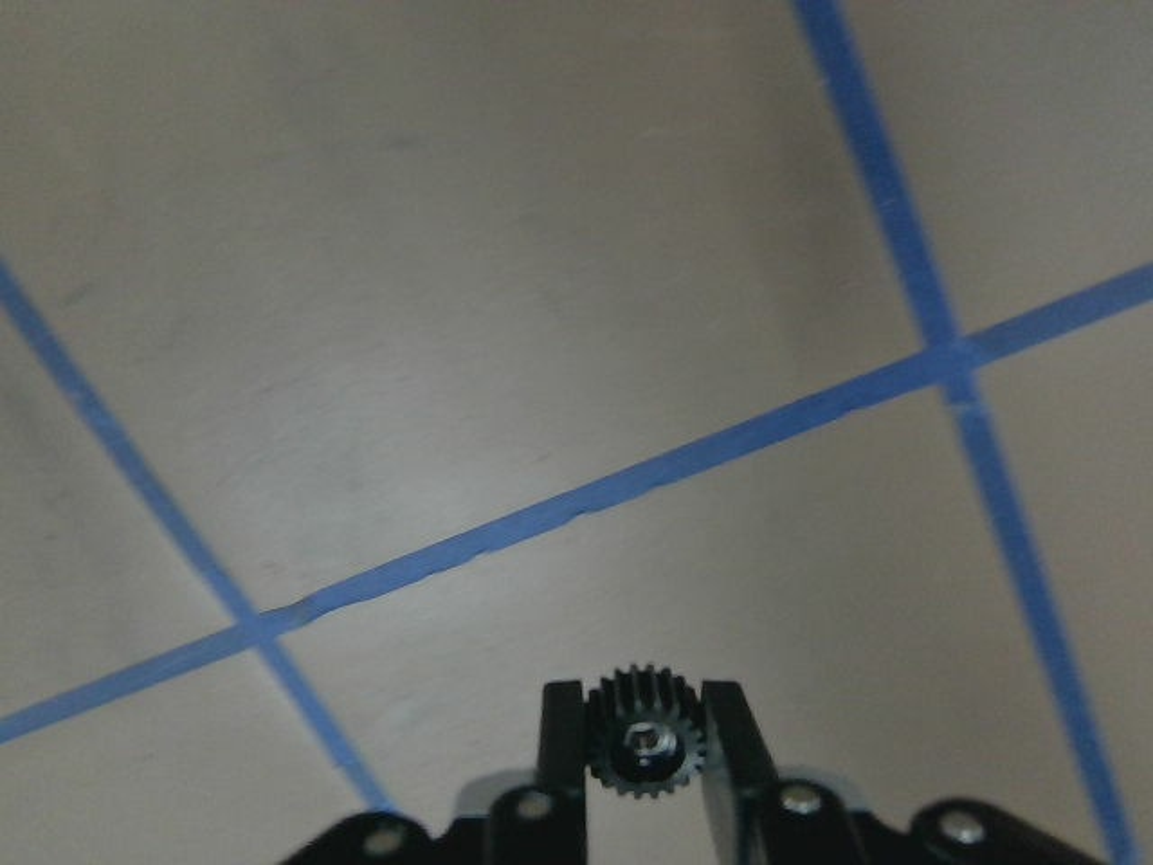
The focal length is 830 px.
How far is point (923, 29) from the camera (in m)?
0.200
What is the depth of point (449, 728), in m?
0.294
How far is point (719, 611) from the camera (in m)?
0.266
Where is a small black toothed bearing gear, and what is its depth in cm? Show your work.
Pixel: (645, 719)
Opposite edges: (643, 669), (648, 793)
Apparent span = √((648 − 643)² + (793 − 669)²) = 124 px
Real span ≈ 2.1 cm
Distance = focal length × real span / apparent span = 830 × 2.1 / 124 = 14.1 cm
